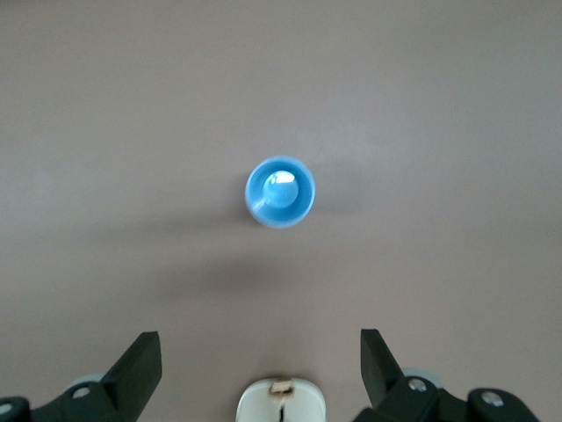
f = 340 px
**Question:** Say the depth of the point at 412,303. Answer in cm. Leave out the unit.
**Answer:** 53.2

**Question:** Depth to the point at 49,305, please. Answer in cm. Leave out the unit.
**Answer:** 53.3

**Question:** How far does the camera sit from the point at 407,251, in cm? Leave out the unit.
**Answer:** 52.3

